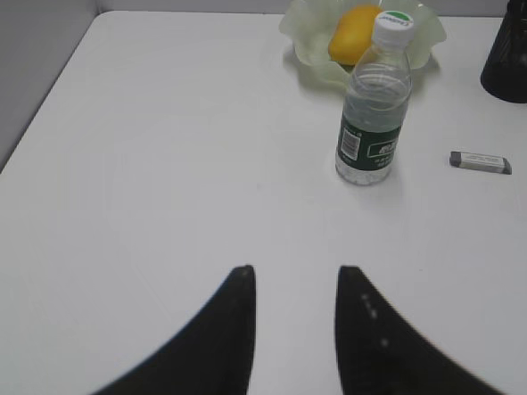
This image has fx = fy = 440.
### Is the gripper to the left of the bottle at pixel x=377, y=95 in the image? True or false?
True.

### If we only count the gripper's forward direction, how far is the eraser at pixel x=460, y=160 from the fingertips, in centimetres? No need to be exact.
Along the gripper's pointing direction, the eraser at pixel x=460, y=160 lies ahead of the fingertips by 35 centimetres.

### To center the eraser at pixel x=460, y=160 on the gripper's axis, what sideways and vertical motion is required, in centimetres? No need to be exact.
Aligning the claw with the eraser at pixel x=460, y=160 in the end effector's frame takes 18 centimetres right and 7 centimetres down.

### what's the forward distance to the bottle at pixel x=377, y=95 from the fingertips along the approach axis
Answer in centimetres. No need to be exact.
Ignoring sideways offset, the bottle at pixel x=377, y=95 is ahead of the fingertips along the approach axis by 28 centimetres.

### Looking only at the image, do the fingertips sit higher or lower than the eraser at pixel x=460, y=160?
The fingertips are lower in the image.

